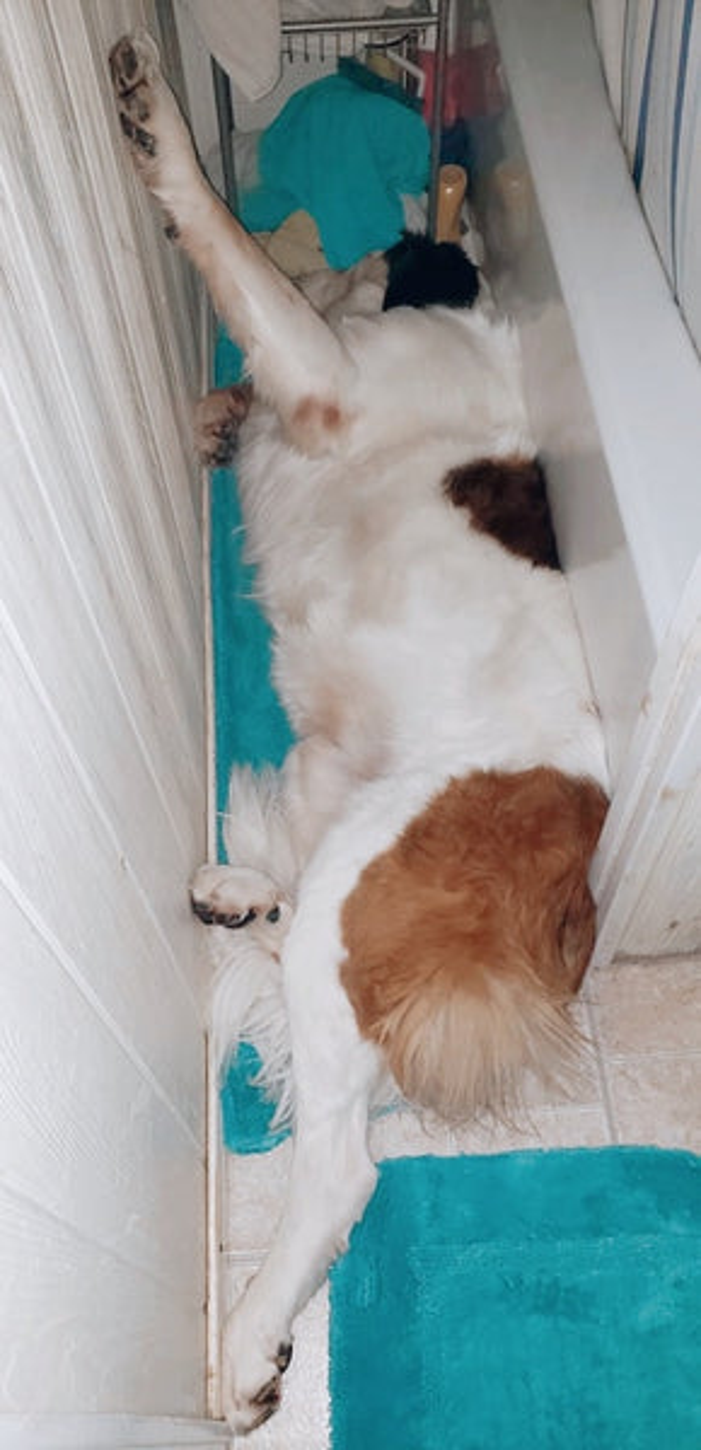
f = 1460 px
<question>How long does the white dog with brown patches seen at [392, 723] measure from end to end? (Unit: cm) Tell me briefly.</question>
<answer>Maybe 142 cm.</answer>
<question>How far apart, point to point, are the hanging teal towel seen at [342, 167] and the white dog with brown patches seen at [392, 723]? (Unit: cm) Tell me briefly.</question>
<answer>Looks like 104 cm.</answer>
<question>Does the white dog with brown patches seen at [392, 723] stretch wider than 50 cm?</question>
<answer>No</answer>
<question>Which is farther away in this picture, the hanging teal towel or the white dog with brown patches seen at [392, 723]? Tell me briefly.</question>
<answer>The more distant is the hanging teal towel.</answer>
